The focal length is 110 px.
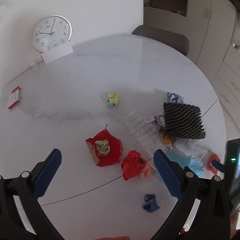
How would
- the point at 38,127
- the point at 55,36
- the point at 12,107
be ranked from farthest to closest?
the point at 55,36, the point at 12,107, the point at 38,127

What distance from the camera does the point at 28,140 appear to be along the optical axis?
0.952 ft

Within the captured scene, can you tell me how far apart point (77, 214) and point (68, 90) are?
0.420m

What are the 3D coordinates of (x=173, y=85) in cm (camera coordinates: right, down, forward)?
(22.0, -14.0, 41.4)

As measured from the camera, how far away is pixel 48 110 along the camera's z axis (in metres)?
0.353

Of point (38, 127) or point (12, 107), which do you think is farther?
point (12, 107)

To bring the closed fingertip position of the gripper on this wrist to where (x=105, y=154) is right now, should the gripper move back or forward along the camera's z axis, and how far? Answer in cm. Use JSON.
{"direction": "forward", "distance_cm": 13.4}

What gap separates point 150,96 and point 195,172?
28.4cm

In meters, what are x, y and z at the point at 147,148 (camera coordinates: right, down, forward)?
(0.076, 0.074, 0.292)

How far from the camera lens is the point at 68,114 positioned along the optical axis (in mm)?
342

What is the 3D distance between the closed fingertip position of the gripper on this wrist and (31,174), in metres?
0.087

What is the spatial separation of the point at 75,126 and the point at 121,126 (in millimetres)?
137

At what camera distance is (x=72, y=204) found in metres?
0.210

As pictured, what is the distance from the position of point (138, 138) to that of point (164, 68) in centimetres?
37.6

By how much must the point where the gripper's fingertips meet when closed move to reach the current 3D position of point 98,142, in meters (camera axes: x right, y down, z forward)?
(-0.039, 0.020, 0.142)

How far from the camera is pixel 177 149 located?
0.286m

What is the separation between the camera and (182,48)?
0.625m

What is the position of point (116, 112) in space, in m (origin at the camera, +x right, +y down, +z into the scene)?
(-0.011, -0.022, 0.346)

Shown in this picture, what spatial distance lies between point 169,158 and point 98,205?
217 mm

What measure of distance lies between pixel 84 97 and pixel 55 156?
31.3 centimetres

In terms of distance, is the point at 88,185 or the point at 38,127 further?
the point at 38,127

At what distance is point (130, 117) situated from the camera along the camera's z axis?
338mm

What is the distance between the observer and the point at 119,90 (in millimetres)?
393

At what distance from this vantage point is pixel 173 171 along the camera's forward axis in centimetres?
7.7

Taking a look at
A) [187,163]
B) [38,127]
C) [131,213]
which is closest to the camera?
[131,213]

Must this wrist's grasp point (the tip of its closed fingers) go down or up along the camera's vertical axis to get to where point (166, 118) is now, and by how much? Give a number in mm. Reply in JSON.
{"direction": "up", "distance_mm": 40}

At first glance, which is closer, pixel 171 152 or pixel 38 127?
pixel 171 152
